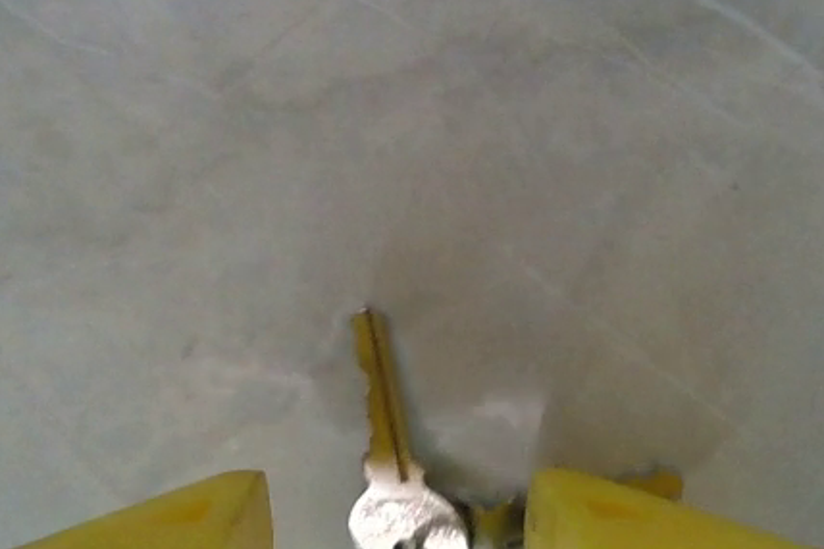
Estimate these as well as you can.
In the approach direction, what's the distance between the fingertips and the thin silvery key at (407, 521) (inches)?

0.2 in

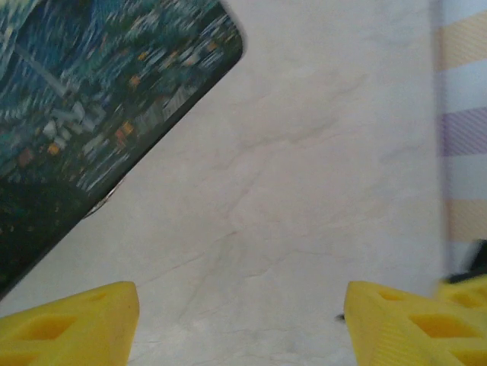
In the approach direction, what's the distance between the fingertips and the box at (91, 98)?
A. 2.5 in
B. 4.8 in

A

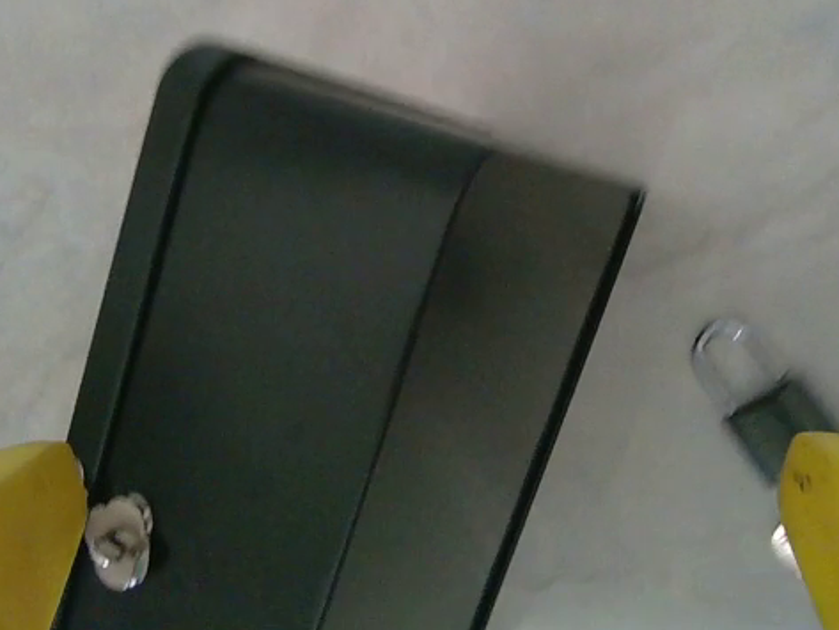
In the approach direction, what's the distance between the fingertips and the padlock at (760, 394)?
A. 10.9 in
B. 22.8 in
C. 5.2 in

C

